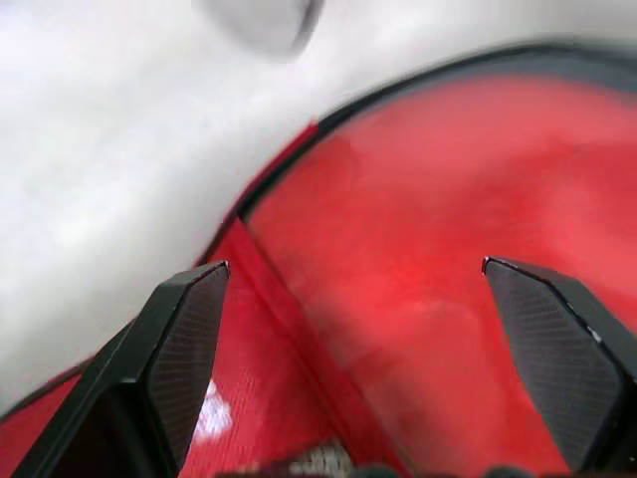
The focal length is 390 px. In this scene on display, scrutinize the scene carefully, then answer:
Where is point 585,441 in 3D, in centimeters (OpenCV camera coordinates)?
(4.8, 3.5, 6.7)

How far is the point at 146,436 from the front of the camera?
0.210 ft

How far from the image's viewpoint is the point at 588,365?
6.7 centimetres

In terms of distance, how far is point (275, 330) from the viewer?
148mm

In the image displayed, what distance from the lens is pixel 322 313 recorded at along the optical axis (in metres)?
0.14

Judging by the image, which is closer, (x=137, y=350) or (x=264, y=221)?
(x=137, y=350)

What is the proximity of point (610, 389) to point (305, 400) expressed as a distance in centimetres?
9.2

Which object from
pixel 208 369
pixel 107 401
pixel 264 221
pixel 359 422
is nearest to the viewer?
pixel 107 401

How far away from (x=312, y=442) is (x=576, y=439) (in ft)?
0.26

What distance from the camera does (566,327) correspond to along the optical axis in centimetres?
7.2

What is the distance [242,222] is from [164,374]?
0.12 metres

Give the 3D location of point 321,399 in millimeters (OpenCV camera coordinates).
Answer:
(3, 54, 131)

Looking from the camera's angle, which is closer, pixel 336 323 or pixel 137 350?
pixel 137 350

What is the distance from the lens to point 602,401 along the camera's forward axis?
63mm

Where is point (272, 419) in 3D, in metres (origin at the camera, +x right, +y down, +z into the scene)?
(-0.014, 0.061, 0.131)

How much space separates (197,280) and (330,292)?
0.225 feet

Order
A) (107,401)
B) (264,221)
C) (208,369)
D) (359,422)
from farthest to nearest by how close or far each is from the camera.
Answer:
(264,221) → (359,422) → (208,369) → (107,401)

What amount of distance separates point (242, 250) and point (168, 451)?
108 millimetres

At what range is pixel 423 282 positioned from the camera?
0.15m

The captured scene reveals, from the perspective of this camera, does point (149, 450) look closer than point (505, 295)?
Yes

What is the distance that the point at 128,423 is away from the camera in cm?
6.1

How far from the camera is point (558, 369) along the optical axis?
2.95 inches
